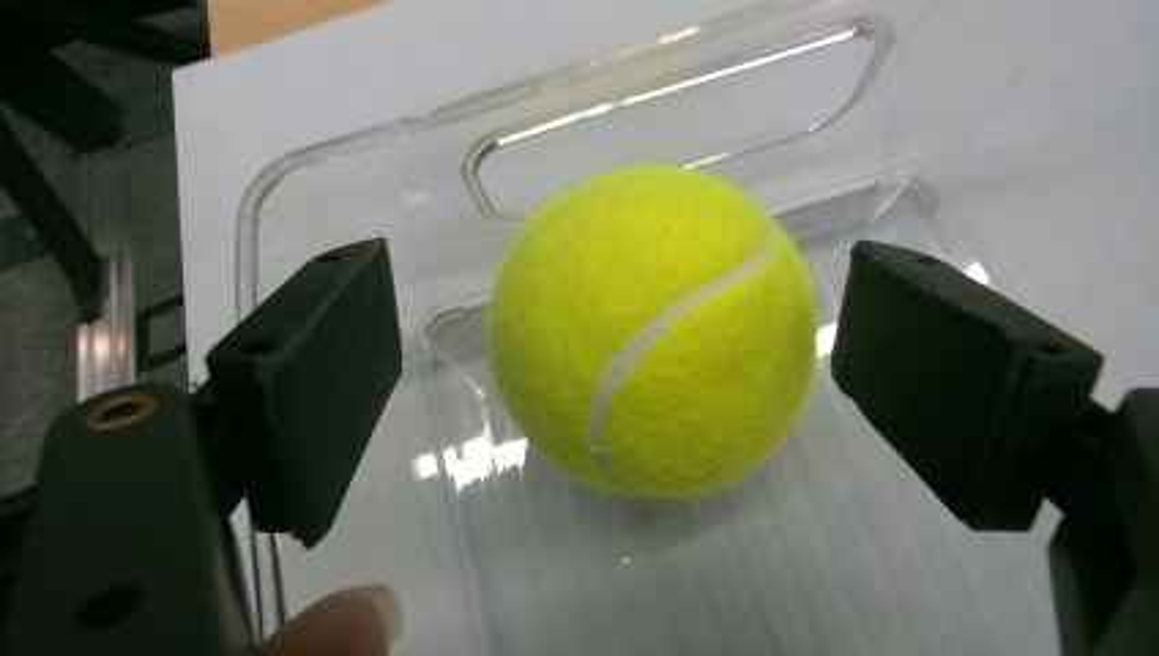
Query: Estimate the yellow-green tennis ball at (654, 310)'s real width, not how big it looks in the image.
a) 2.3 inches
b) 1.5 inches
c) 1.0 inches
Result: a)
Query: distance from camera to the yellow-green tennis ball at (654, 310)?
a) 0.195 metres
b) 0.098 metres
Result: b)
